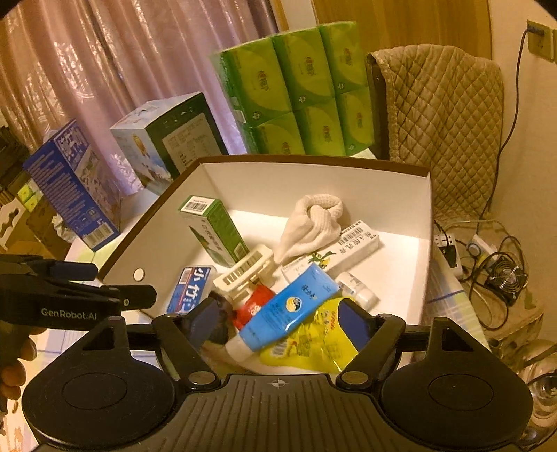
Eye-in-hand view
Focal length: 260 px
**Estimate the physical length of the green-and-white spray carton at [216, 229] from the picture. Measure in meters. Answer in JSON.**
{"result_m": 0.105}

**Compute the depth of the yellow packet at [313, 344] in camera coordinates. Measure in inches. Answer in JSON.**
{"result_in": 10.0}

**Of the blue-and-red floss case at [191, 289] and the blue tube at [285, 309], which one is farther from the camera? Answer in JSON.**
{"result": "blue-and-red floss case"}

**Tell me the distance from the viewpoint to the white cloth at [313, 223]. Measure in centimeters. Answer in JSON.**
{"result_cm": 30.4}

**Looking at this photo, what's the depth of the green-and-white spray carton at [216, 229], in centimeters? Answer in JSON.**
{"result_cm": 30.2}

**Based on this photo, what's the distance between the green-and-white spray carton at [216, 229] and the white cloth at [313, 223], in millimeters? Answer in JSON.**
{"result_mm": 115}

